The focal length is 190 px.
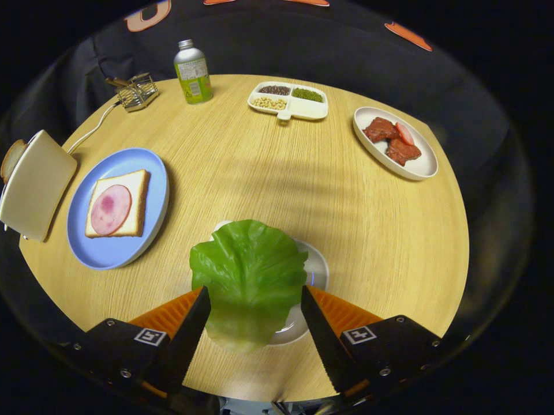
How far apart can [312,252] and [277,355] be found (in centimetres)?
15.0

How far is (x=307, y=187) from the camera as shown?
9.61 inches

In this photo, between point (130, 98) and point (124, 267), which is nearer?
point (124, 267)

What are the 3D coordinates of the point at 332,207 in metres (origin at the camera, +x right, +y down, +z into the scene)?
(0.071, -0.001, 0.234)

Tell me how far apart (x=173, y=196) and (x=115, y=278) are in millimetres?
162

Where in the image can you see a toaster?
(34, 184)

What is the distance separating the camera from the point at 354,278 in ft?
0.639

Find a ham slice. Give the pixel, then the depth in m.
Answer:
(111, 209), 0.187 m

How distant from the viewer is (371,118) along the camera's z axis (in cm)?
33.3

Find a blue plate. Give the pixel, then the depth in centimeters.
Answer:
(112, 254), 17.3 centimeters

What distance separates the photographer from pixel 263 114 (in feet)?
1.030

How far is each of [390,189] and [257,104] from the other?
0.945 feet

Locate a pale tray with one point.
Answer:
(315,270)

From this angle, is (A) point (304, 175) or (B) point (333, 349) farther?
(A) point (304, 175)

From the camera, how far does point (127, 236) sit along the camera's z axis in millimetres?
183

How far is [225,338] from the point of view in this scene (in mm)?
120

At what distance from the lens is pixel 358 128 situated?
0.275 m

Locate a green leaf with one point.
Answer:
[249,276]

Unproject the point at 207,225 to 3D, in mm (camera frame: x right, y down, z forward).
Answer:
(-82, 24, 213)

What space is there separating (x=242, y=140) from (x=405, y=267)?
32.2 centimetres

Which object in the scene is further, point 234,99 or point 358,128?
point 234,99

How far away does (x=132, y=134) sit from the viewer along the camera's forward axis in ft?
0.950
